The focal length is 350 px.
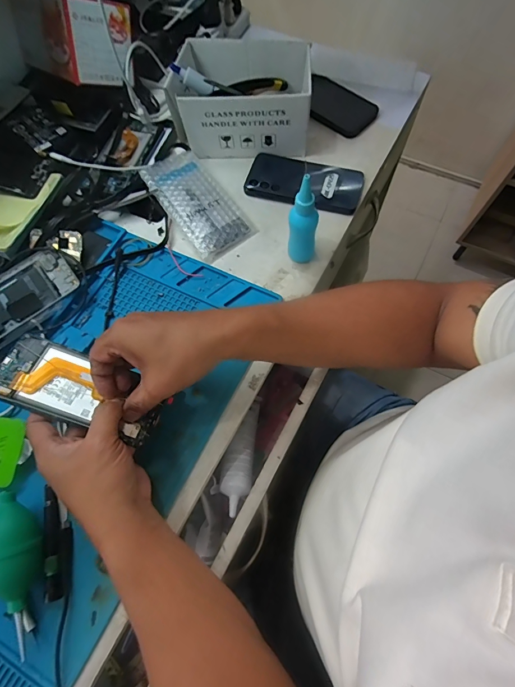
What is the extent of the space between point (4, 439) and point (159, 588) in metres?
0.24

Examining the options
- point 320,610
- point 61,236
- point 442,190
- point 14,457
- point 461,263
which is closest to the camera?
point 320,610

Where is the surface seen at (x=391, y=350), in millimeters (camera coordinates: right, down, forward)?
(133, 8, 345)

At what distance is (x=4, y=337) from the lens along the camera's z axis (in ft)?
1.40

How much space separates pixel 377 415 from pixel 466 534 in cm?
32.5

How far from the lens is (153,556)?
290 millimetres

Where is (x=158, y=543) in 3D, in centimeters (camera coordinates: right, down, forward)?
(-8.6, 17.5, 30.1)

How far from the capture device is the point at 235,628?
0.979 ft

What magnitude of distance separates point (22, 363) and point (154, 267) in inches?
7.85

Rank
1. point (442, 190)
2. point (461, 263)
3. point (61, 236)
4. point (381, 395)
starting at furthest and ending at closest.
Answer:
point (442, 190) > point (461, 263) > point (381, 395) > point (61, 236)

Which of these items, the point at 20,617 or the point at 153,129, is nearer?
the point at 20,617

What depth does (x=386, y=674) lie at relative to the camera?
0.672 ft

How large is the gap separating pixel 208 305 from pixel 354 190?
0.860ft

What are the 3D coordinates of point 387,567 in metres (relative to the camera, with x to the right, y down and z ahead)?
(0.093, 0.160, 0.244)

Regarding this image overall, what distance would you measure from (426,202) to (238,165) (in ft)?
3.79

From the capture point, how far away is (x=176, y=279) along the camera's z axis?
46.5 cm

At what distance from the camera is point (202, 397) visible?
0.41m

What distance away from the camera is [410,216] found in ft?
4.64

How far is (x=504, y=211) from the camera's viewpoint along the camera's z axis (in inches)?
43.92

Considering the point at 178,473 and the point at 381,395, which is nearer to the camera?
the point at 178,473

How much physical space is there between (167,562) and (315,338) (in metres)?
0.24

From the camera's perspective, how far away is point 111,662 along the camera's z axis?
388mm

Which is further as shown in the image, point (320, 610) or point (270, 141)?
point (270, 141)
